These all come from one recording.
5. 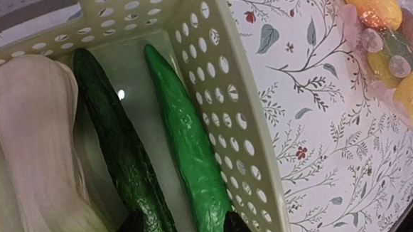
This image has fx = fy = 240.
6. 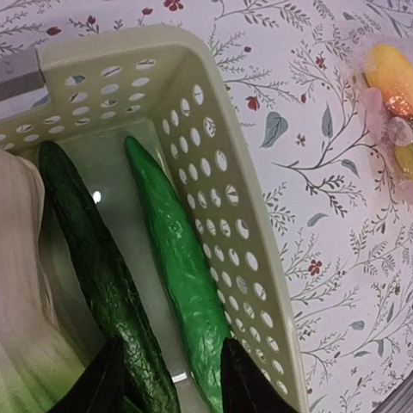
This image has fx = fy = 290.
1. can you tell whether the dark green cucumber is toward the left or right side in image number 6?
left
